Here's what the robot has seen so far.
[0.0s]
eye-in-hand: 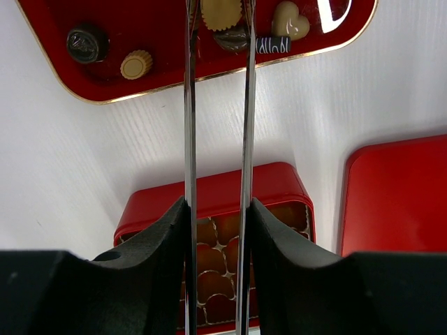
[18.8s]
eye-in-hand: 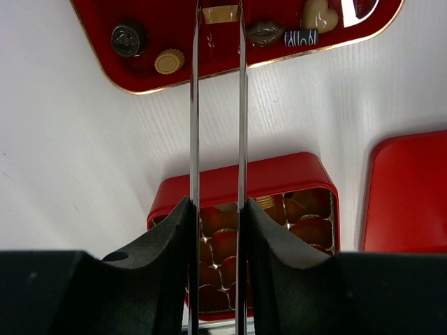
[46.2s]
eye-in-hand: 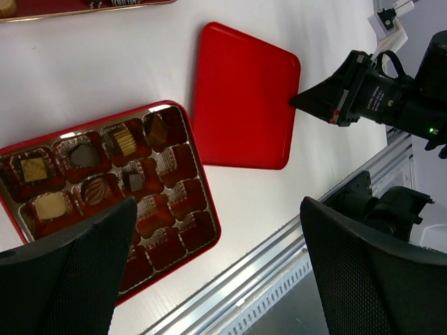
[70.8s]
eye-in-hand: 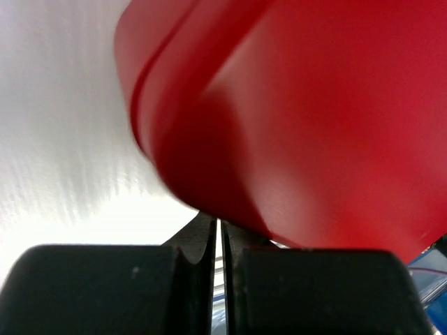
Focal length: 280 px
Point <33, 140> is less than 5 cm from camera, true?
No
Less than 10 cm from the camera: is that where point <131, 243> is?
No
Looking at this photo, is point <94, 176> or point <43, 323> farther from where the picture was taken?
Point <94, 176>
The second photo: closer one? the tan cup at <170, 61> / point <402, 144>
The tan cup at <170, 61>
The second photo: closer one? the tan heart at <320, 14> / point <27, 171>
The tan heart at <320, 14>
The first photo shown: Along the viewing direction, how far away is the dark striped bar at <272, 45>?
20.2 cm
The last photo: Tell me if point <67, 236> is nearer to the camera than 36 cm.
Yes
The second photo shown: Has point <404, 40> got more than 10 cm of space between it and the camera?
Yes
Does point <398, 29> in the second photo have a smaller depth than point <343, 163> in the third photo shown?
Yes
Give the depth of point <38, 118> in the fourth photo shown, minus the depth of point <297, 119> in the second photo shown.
-16.2 cm
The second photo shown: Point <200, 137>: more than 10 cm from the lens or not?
Yes
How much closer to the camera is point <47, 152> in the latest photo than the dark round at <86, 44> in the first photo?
8.4 cm
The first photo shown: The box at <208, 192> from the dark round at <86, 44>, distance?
15.3 cm
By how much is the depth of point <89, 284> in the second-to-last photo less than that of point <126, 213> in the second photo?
23.9 cm
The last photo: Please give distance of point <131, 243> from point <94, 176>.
6.2 cm
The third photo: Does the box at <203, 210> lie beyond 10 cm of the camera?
Yes
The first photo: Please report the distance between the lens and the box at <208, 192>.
25.5 cm
